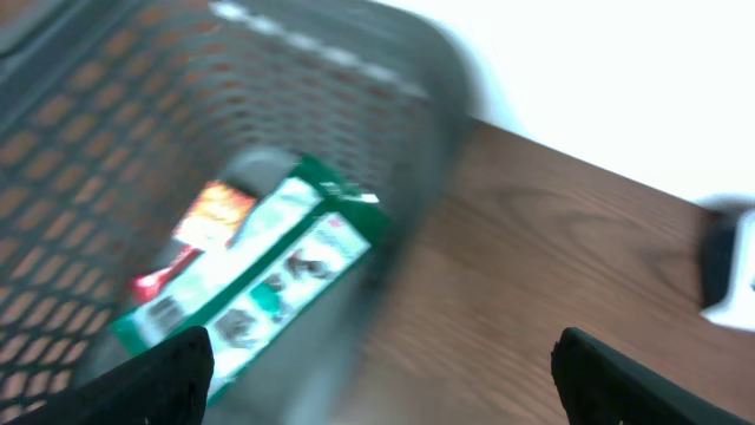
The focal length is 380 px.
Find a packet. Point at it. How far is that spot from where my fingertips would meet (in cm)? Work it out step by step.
Where the fingertips would meet: pixel (376, 348), depth ≈ 9.5 cm
Packet: pixel (153, 320), depth ≈ 41.0 cm
Forward = object depth − fingertip depth = 41.0 − 9.5 = 31.5 cm
Right of the fingertips ≈ -24.3 cm
Down from the fingertips ≈ 8.2 cm
Distance = √(forward² + right² + down²) = √(31.5² + (-24.3)² + 8.2²) = 40.6 cm
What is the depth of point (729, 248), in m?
0.454
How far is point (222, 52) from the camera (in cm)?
36.1
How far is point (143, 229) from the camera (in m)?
0.404
